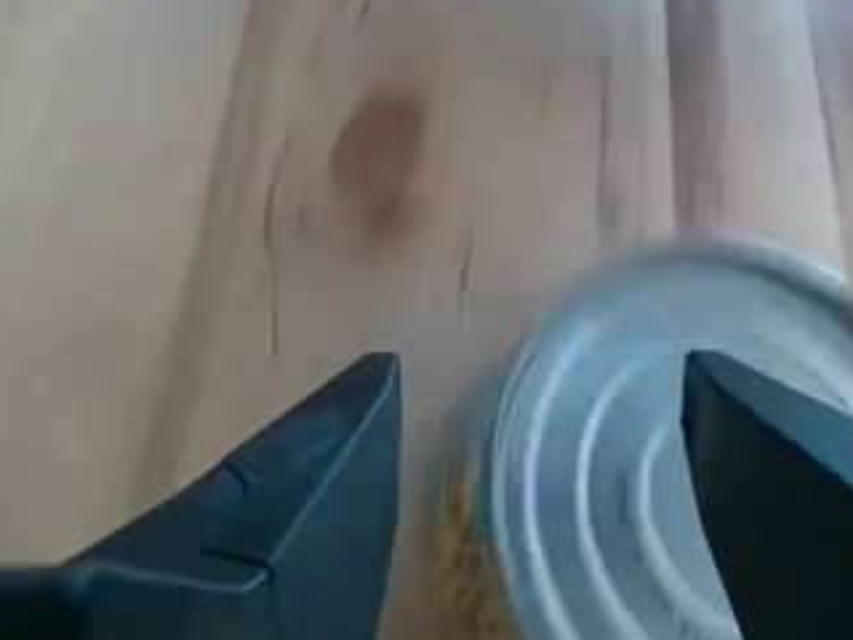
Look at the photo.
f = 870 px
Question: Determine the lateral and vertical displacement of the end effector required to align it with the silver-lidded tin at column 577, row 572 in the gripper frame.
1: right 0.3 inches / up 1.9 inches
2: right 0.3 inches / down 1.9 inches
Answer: 2: right 0.3 inches / down 1.9 inches

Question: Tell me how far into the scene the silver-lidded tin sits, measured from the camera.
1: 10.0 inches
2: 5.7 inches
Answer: 2: 5.7 inches

